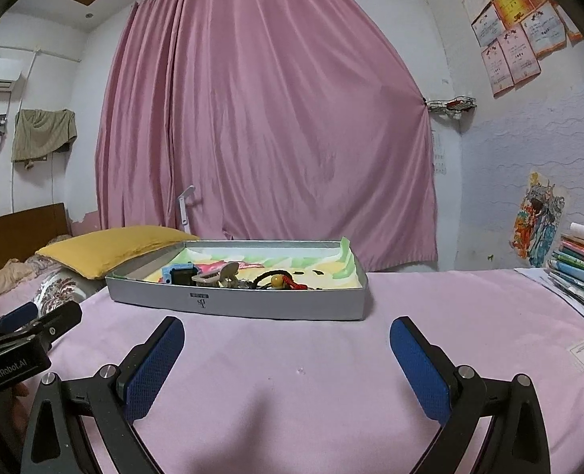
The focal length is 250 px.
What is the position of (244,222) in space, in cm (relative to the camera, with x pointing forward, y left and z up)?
(148.8, 29.1, 9.2)

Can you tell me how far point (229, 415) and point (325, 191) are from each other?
4.279 feet

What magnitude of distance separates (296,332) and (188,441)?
0.150 m

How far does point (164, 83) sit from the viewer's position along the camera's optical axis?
1313 mm

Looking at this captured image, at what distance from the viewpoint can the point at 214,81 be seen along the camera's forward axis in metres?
1.309

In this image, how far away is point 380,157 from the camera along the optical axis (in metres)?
1.262

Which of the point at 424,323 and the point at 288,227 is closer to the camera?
the point at 424,323

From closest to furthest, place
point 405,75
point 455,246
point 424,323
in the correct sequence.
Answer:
point 424,323, point 405,75, point 455,246

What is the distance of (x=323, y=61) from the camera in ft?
3.912

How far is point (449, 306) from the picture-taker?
0.852ft

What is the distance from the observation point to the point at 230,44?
49.48 inches

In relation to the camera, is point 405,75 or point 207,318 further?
point 405,75

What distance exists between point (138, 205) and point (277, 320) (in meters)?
1.766

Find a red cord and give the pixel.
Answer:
[293,284]

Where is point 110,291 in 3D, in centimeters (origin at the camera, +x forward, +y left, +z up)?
(27.5, 26.0, -7.5)

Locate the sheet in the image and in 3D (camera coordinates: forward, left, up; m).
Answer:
[302, 379], at (0.166, -0.009, -0.109)

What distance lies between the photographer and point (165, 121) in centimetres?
135.2

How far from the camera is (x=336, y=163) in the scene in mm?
1312

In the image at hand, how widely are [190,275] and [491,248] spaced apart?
52.97 inches
